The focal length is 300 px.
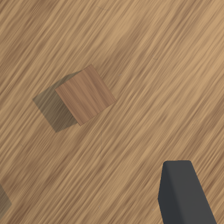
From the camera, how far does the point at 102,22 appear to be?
236 mm

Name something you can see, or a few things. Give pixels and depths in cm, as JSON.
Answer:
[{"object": "cube", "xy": [85, 95], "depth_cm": 20.6}]

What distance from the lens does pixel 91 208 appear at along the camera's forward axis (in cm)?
24.2

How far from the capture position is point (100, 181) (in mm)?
242

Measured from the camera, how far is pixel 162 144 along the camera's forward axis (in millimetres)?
248

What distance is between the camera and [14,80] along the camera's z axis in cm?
22.8

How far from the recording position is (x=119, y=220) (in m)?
0.246

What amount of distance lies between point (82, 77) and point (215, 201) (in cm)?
15.4

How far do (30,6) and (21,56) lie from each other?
0.039 metres

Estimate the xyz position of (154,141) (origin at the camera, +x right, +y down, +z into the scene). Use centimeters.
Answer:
(3.4, 2.4, 24.7)

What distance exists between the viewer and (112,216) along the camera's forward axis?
0.245 m

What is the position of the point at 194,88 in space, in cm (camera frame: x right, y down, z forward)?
(6.7, -1.9, 25.0)

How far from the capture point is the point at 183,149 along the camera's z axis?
25.1 cm
